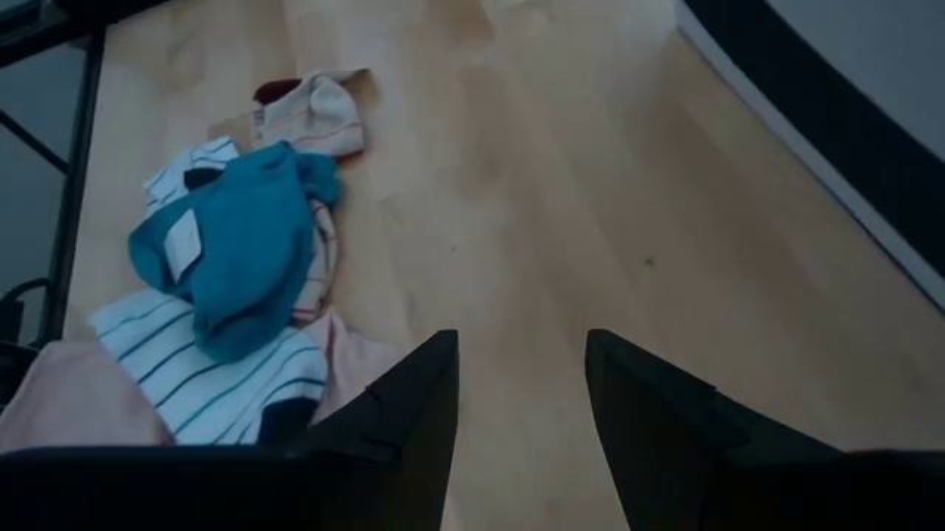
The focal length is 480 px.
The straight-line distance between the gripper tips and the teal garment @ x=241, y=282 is 21.9 centimeters.
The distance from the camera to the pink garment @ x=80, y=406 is 30.1 centimeters.
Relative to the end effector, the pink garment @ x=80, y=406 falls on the left.
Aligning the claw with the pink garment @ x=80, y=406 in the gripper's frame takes 26.3 centimeters left and 13.1 centimeters down.
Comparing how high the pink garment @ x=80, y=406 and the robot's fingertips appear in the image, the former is lower.
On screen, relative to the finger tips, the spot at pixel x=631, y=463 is lower.
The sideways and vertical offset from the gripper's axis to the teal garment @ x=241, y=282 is 14.6 centimeters left and 4.7 centimeters down.
